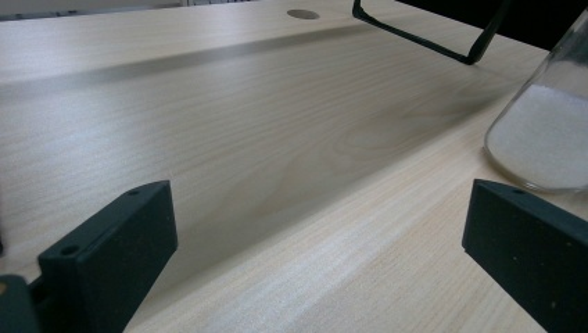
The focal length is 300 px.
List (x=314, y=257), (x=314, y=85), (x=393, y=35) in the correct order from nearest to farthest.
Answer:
(x=314, y=257) → (x=314, y=85) → (x=393, y=35)

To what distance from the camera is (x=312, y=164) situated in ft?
0.677

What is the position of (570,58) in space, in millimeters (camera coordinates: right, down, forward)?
(166, -64, 178)

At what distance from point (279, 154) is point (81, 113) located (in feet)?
0.496

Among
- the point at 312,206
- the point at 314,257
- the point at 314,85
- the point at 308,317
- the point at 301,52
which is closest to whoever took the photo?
the point at 308,317

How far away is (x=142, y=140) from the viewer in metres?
0.205

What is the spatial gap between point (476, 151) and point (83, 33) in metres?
0.411

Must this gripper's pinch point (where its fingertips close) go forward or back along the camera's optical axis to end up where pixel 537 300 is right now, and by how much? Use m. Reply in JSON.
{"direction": "back", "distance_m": 0.045}

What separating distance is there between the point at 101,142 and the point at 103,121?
0.026 meters

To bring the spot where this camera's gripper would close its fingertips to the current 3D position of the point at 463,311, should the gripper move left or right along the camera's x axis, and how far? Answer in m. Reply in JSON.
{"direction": "right", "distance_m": 0.069}

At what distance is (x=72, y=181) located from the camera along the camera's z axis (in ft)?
0.563

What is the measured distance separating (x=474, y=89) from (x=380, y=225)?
0.257 metres

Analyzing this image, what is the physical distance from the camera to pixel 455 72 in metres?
0.369

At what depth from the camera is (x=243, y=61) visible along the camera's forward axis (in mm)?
320

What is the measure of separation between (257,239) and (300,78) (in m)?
0.198

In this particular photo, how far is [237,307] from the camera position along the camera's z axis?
129 mm

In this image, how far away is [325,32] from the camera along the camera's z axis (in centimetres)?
42.8

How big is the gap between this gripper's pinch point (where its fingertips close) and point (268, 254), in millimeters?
58

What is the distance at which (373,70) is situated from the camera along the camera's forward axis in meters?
0.344

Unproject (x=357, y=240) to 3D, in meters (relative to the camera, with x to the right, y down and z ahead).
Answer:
(0.035, 0.040, 0.162)

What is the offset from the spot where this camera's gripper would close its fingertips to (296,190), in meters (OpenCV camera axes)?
(-0.009, 0.009, 0.073)

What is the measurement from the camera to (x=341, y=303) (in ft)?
0.443

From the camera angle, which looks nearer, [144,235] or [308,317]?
[144,235]

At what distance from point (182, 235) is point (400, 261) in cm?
11.3

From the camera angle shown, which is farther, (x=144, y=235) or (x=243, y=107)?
(x=243, y=107)

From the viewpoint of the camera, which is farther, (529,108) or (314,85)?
(314,85)

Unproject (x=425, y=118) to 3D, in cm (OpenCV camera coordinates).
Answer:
(12.1, -4.3, 27.3)
